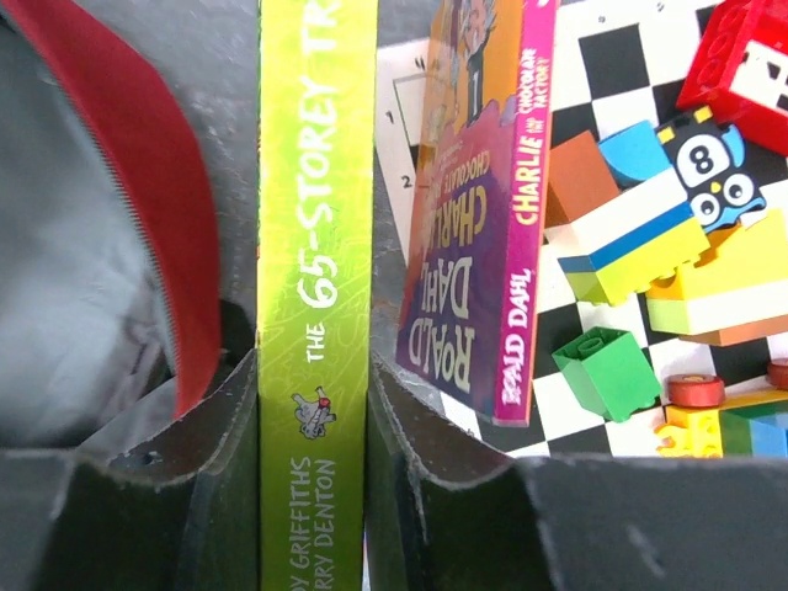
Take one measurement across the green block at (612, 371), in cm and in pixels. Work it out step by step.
True size ≈ 4.2 cm
Edges: (573, 395), (642, 354)
Apparent size = √((642 − 573)² + (395 − 354)²) = 80 px
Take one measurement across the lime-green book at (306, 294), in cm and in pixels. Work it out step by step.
True size ≈ 2.2 cm
Edges: (257, 294), (369, 296)
Apparent size = √((369 − 257)² + (296 − 294)²) = 112 px
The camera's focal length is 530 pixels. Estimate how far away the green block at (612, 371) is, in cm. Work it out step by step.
Depth = focal length × true size ÷ apparent size = 530 × 4.2 ÷ 80 = 27.8 cm
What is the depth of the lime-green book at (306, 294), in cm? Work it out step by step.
Depth = focal length × true size ÷ apparent size = 530 × 2.2 ÷ 112 = 10.4 cm
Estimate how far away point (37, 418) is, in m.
0.273
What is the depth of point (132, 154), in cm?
20.2
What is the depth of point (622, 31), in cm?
30.7
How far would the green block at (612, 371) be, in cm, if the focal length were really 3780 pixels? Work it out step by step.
Depth = focal length × true size ÷ apparent size = 3780 × 4.2 ÷ 80 = 198.4 cm
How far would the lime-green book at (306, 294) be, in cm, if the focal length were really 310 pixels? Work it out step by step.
Depth = focal length × true size ÷ apparent size = 310 × 2.2 ÷ 112 = 6.1 cm
